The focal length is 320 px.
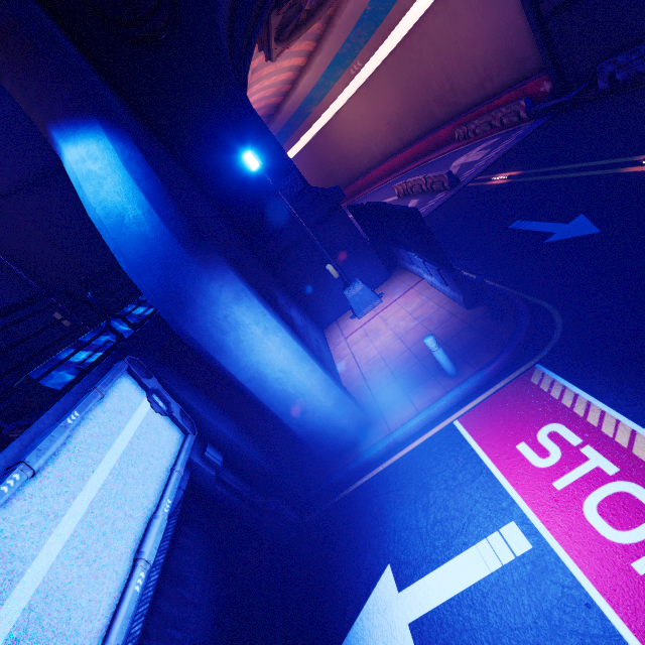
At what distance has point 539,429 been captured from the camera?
4945 millimetres

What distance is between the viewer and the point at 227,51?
11.0 m

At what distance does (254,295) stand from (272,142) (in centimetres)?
737

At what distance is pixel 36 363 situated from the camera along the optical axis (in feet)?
34.6

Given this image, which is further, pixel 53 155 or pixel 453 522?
pixel 53 155

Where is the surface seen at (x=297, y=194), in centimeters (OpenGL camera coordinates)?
(-88, 458, -1149)

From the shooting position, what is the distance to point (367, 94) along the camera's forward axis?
27797 mm

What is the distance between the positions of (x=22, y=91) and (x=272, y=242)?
667 cm

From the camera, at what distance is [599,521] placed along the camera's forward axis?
12.3 feet

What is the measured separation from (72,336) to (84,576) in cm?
1015

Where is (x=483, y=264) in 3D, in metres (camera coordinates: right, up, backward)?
(4.68, 1.69, -9.39)

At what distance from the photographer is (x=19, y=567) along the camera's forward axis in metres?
2.37

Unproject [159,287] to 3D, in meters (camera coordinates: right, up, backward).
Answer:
(-2.81, 0.60, -5.57)

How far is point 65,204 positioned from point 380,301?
1044cm

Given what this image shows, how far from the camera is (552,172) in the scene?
35.6 feet

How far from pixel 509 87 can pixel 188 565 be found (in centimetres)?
2582

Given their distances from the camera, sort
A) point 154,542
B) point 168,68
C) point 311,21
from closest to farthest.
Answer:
1. point 154,542
2. point 168,68
3. point 311,21

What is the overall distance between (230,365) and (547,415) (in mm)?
5343

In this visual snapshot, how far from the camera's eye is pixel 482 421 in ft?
18.6

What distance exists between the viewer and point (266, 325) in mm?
5973

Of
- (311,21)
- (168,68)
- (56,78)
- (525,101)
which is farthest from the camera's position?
(311,21)

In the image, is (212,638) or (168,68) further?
(168,68)

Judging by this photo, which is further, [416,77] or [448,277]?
[416,77]
